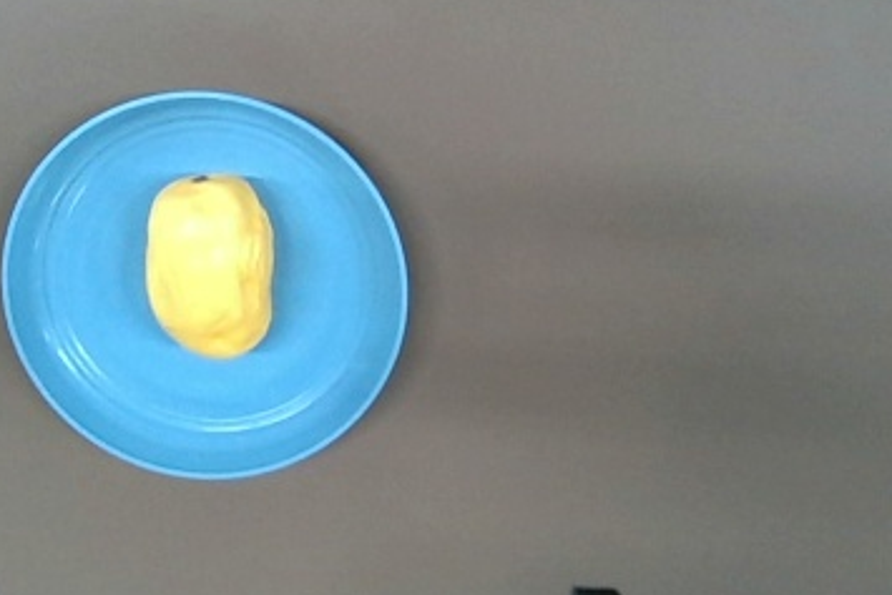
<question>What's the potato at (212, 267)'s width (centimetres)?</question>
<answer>The potato at (212, 267): about 5.7 cm.</answer>
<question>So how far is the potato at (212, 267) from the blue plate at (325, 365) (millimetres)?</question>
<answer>About 91 mm, straight-line.</answer>
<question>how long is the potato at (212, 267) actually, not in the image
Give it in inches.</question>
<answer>Maybe 3.3 in.</answer>
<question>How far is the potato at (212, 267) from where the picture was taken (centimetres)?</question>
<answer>That's 43.8 cm.</answer>
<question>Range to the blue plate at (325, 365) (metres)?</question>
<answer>Close to 0.495 m.</answer>
